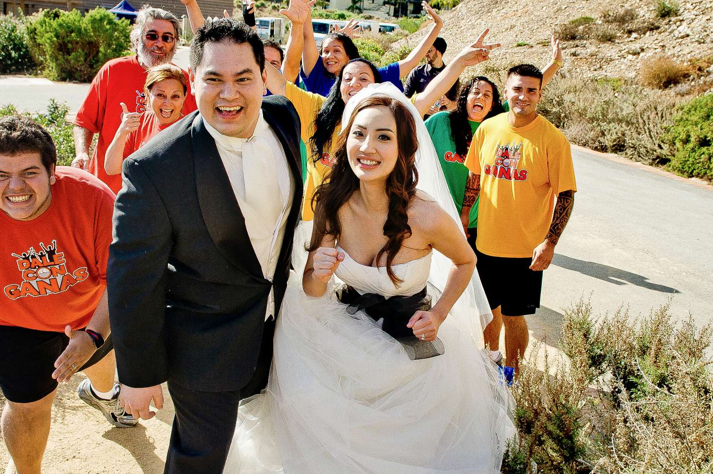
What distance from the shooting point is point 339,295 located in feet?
8.27

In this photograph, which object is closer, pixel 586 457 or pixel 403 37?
pixel 586 457

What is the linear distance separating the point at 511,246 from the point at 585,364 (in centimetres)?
83

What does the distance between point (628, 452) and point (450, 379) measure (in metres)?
0.77

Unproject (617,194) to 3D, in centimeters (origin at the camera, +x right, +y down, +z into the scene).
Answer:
(406, -66, 882)

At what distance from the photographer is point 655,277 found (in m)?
5.82

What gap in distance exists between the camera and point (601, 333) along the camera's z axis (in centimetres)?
378

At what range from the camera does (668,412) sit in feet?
7.80

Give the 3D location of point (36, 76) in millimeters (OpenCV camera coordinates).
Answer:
(-12313, -6220, 22724)

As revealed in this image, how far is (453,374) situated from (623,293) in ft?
11.7

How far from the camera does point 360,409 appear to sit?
7.35ft

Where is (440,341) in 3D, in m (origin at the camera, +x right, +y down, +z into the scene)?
(0.37, 0.45, 2.50)

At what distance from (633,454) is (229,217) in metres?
1.83

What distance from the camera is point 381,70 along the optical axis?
4.91 meters

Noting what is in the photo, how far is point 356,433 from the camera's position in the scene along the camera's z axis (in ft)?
7.27

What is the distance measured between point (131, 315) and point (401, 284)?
106 centimetres

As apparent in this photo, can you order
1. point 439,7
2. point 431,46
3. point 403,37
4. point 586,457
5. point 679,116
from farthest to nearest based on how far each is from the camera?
point 439,7
point 403,37
point 679,116
point 431,46
point 586,457

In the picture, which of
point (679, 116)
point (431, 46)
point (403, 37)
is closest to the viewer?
point (431, 46)

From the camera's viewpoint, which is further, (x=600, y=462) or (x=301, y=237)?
(x=301, y=237)

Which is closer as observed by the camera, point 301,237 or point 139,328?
point 139,328

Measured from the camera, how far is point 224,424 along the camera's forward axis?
2174mm

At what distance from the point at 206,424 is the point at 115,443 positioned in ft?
4.64

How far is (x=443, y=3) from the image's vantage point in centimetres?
4850
